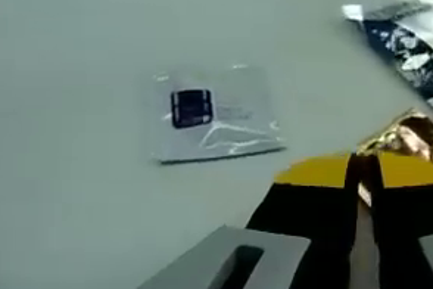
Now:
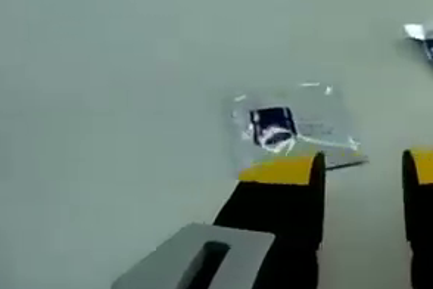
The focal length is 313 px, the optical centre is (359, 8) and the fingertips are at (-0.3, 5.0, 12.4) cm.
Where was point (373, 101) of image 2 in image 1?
[300, 84]
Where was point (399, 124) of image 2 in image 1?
[331, 110]
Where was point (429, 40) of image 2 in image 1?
[368, 21]
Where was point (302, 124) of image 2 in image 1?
[220, 107]
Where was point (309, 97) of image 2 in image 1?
[231, 80]
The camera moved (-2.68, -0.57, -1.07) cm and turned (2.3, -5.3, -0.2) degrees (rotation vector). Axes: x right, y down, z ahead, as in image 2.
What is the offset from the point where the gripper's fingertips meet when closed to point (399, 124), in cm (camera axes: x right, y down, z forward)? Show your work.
Same point in image 1: (331, 110)
Lens distortion: too large to triangulate
Estimated depth ≈ 17.4 cm
Right of the camera ≈ 2.4 cm
Down from the camera ≈ 6.8 cm
Offset = (right, down, depth) − fingertips = (2.4, 6.8, 17.4) − (-0.3, 5.0, 12.4) = (2.7, 1.8, 5.0) cm
Between the fingers? no
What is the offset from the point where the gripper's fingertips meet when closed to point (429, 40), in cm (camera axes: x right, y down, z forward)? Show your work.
Same point in image 1: (368, 21)
Lens distortion: small
Corrected for the turn = (368, 21) rotated by (-2.3, 5.3, 0.2) degrees = (397, 34)
Disparity in x = 397 − 429 = -32 px
Pixels from centre = 397 − 359 = 38 px
Depth = (focal length × move right − pixels from centre × move ahead) ÷ disparity = (313 × (-2.68) − 38 × (-1.07)) ÷ (-32) = (-838.84 − (-40.66)) ÷ (-32) = -798.18 ÷ (-32) = 24.9 cm
Right of the camera = (x − centre x) × depth ÷ focal length = (429 − 359) × 24.9 ÷ 313 = 5.6 cm
Down from the camera = (y − centre y) × depth ÷ focal length = (40 − 8) × 24.9 ÷ 313 = 2.5 cm
Offset = (right, down, depth) − fingertips = (5.6, 2.5, 24.9) − (-0.3, 5.0, 12.4) = (5.9, -2.5, 12.5) cm
Between the fingers? no
